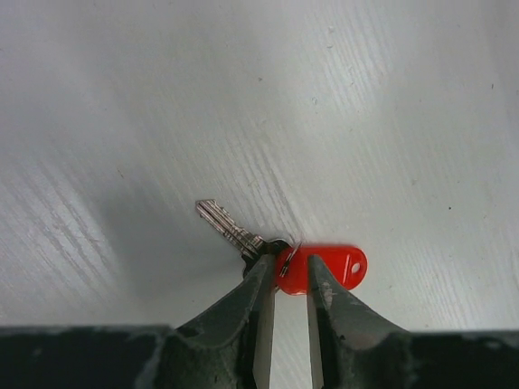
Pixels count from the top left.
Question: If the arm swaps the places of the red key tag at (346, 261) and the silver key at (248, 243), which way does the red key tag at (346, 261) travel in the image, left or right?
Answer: Left.

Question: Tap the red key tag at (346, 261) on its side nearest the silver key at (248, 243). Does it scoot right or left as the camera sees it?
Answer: Right.

